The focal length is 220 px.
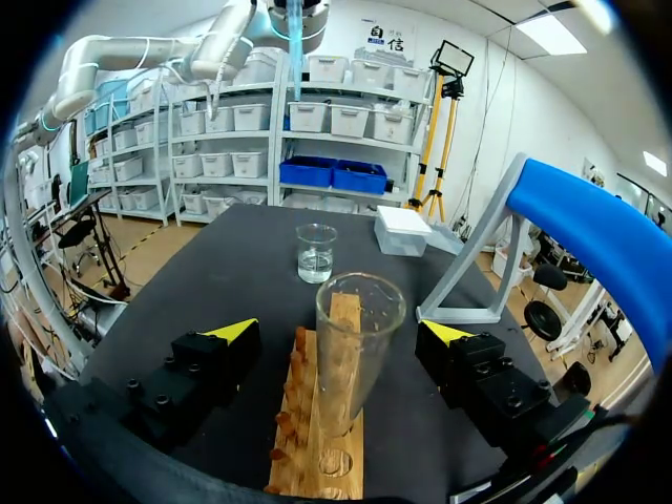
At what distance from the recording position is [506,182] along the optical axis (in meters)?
0.201

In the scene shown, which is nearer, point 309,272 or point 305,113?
point 309,272

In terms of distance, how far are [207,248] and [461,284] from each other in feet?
1.764

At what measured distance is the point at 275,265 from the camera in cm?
39.8

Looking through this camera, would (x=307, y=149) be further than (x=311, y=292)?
Yes

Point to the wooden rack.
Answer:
(316, 450)

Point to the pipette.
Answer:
[292,26]

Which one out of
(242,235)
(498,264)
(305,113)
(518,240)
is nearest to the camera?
(518,240)

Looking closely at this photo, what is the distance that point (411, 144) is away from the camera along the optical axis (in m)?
1.893

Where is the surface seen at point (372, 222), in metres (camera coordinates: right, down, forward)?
(0.089, -0.067, 0.621)

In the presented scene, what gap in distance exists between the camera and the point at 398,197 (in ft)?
5.762

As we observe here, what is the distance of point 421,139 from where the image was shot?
6.006ft

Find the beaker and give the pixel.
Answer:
(316, 252)

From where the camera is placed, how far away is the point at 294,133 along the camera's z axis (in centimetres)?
151.2

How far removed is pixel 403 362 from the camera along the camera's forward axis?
9.67 inches

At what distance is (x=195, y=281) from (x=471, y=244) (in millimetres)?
428

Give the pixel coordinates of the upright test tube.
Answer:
(355,347)

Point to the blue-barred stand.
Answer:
[600,232]

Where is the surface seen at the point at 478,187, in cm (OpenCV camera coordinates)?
(160.6, -67.9, 216.7)

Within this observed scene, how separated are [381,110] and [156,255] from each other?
222.0 cm

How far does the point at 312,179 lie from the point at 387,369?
5.157ft

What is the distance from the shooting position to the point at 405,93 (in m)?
1.345
